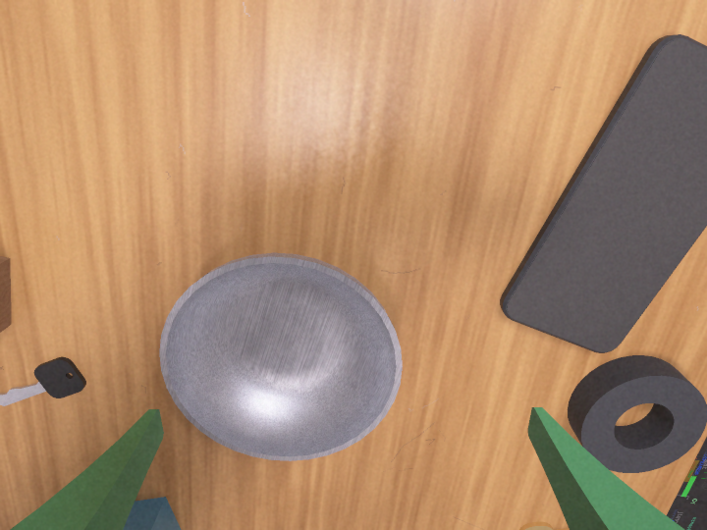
Query: please estimate depth for the key @ (49, 382)
(in centimetres)
Result: Around 27.5 cm.
Query: what is distance of the bowl @ (281, 357) to the camera
(in centimetres)
Result: Around 26.7 cm.
Query: For this photo, is the phone @ (623, 208) or pixel (529, 356) closer to the camera?
Result: The phone @ (623, 208).
Query: distance from the bowl @ (281, 357) to the phone @ (623, 208) in centimetres?
Result: Around 18.8 cm.
Query: Could you figure out which of pixel (433, 493) and pixel (206, 231) is farther away?
Result: Pixel (433, 493).
Query: At what distance from the camera does pixel (160, 483) appear in centimetres?
Result: Around 30.9 cm.
